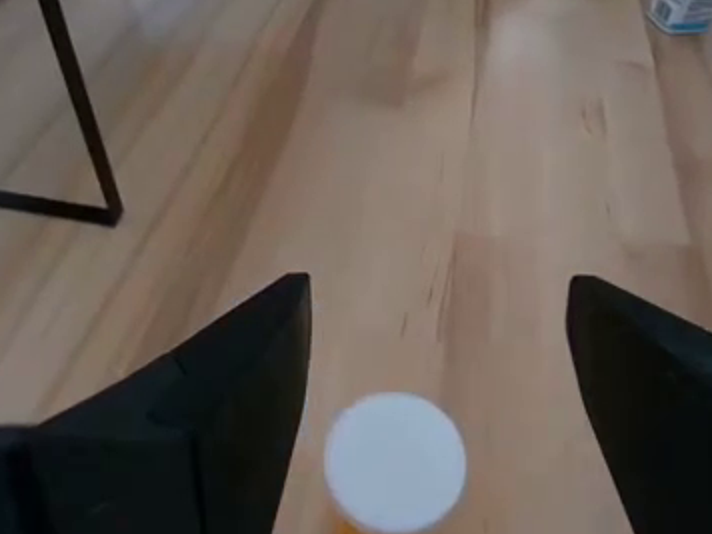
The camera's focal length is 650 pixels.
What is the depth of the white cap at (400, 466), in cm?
20.4
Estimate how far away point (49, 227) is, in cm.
34.0
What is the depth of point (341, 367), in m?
0.297
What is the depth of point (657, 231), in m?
0.377
